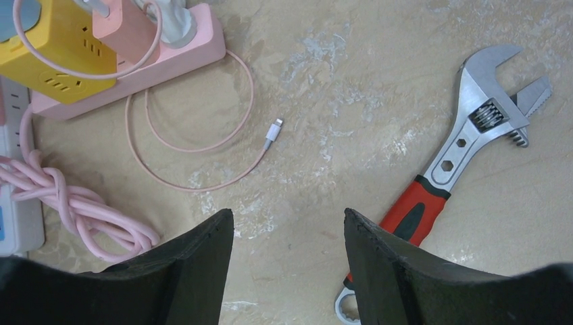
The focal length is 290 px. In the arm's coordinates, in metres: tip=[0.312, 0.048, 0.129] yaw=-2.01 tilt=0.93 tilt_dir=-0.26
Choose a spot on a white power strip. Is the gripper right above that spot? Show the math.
White power strip: at (22, 238)
Spot straight below the gripper: (319, 209)
Offset right in the image ≈ -0.294 m
Offset up in the image ≈ -0.031 m
Image right, in the arm's axes = (cos(yaw), sin(yaw)) = (cos(-2.01), sin(-2.01)) = (-0.425, -0.905)
Image up, in the arm's axes = (-sin(yaw), cos(yaw)) = (0.905, -0.425)
Move = offset right × image right + offset up × image up = -0.294 × (-0.425, -0.905) + (-0.031) × (0.905, -0.425) = (0.097, 0.279) m
Goal = tip + move = (0.312, 0.048) + (0.097, 0.279) = (0.409, 0.327) m
Distance to move = √(0.097² + 0.279²) = 0.295 m
Lined up (within 0.02 m)? 0.295 ≥ 0.02, so no
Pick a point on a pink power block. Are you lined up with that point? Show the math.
Pink power block: at (178, 61)
Spot straight below the gripper: (319, 209)
Offset right in the image ≈ -0.117 m
Offset up in the image ≈ 0.129 m
Image right, in the arm's axes = (cos(yaw), sin(yaw)) = (cos(-2.01), sin(-2.01)) = (-0.425, -0.905)
Image up, in the arm's axes = (-sin(yaw), cos(yaw)) = (0.905, -0.425)
Move = offset right × image right + offset up × image up = -0.117 × (-0.425, -0.905) + 0.129 × (0.905, -0.425) = (0.166, 0.051) m
Goal = tip + move = (0.312, 0.048) + (0.166, 0.051) = (0.478, 0.099) m
Distance to move = √(0.166² + 0.051²) = 0.174 m
Lined up (within 0.02 m)? 0.174 ≥ 0.02, so no
